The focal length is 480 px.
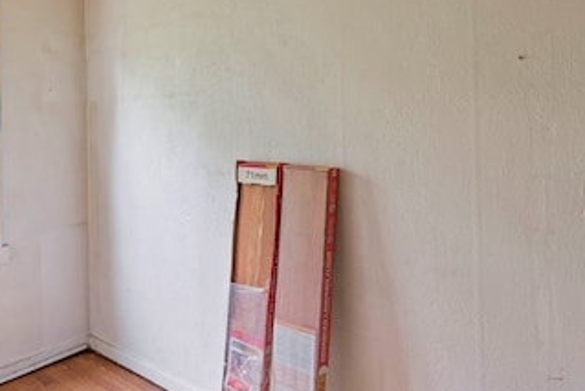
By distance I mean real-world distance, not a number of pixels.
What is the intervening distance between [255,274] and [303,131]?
0.67m

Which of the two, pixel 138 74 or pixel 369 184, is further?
pixel 138 74

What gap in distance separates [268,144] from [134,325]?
149 cm

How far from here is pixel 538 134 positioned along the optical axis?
63.1 inches

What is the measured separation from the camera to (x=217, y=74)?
2319mm

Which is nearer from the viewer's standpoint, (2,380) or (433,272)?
(433,272)

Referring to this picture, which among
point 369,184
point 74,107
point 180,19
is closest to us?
point 369,184

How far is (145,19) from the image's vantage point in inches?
102

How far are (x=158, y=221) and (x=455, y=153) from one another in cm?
166

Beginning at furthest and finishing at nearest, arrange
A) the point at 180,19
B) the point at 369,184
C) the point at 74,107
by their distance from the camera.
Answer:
the point at 74,107 → the point at 180,19 → the point at 369,184

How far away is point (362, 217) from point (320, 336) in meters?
0.49

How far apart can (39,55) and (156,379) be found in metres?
2.02

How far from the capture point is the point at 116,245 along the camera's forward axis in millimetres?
2953

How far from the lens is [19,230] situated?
2704mm

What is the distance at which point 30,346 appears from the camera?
2.84 meters

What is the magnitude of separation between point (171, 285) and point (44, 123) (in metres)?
1.26

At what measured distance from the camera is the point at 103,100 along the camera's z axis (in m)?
2.89

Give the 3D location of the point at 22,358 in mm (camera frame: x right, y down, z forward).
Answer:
(-1602, 957, 2803)

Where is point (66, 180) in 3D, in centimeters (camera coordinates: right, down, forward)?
(-145, -9, 294)

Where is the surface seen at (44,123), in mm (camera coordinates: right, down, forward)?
(-1535, -439, 2770)

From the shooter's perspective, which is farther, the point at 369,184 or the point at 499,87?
the point at 369,184

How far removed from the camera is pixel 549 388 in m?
1.69

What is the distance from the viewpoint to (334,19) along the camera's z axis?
6.30 feet
